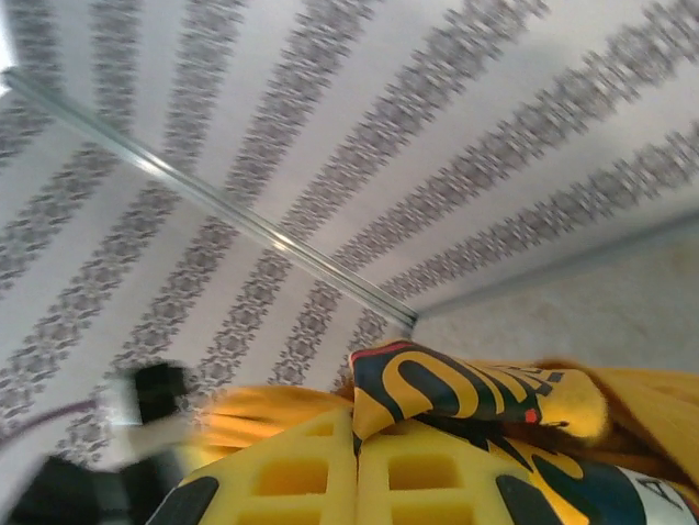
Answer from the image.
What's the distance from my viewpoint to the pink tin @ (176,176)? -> can't see any pink tin
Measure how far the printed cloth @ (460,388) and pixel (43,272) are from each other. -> approximately 0.863 m
